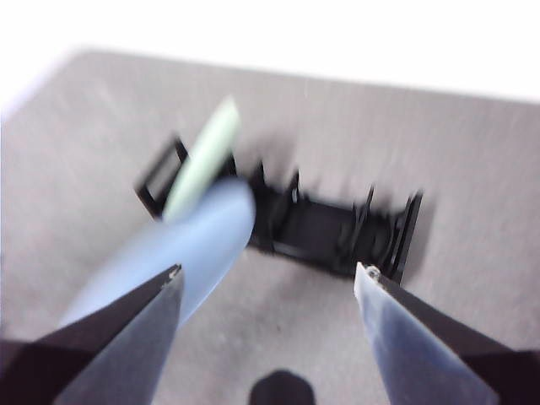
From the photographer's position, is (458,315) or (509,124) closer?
(458,315)

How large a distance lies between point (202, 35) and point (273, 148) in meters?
0.35

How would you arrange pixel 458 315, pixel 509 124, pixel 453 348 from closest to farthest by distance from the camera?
pixel 453 348 → pixel 458 315 → pixel 509 124

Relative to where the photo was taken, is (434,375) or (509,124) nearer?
(434,375)

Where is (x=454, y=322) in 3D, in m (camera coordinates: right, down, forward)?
(0.044, 0.030, 0.094)

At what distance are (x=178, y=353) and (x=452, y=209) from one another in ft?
1.46

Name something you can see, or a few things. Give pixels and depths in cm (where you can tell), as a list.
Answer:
- rack (328, 227): 57.9 cm
- blue plate (185, 245)
- green plate (202, 159): 49.3 cm

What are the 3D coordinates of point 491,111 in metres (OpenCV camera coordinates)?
(0.383, -0.160, 0.682)

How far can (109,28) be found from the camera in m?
0.94

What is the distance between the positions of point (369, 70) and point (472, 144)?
25.4 cm

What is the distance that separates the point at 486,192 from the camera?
0.59 meters

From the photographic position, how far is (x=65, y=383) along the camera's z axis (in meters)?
0.07

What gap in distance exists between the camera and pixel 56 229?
65.3 cm

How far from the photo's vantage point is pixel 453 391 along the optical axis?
79mm

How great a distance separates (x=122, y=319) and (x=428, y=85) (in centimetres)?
77.7

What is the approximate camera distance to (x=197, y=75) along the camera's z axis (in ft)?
2.82

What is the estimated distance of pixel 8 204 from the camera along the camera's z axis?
701mm

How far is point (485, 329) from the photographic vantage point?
1.544 ft
